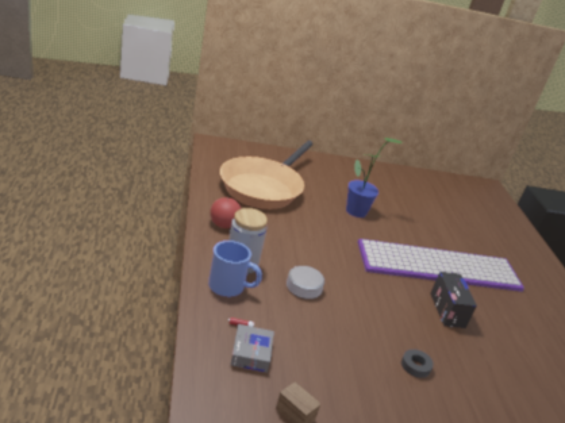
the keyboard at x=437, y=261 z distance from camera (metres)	1.6
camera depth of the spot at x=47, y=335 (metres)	1.9
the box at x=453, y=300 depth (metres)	1.4
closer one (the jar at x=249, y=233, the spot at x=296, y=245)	jar at x=249, y=233
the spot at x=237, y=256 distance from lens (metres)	1.4
